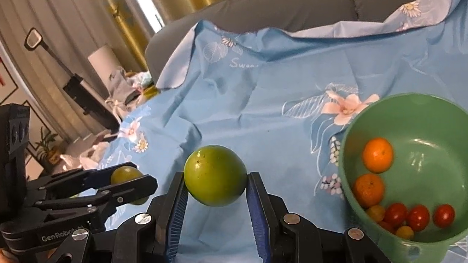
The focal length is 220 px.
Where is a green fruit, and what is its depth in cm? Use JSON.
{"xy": [214, 172], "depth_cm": 10.3}
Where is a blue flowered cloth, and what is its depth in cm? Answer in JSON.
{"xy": [277, 97], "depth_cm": 44.9}
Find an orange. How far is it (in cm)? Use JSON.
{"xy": [377, 151], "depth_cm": 22.0}
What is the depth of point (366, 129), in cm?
23.7
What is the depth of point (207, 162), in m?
0.105
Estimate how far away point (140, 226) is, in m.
0.073
